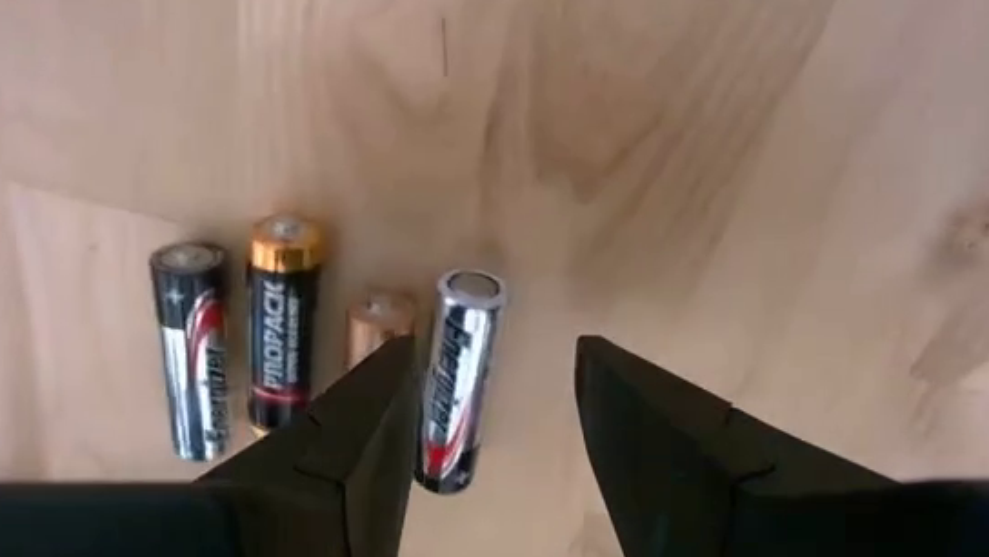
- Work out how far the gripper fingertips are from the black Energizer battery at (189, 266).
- The black Energizer battery at (189, 266) lies roughly 2.4 in from the fingertips.
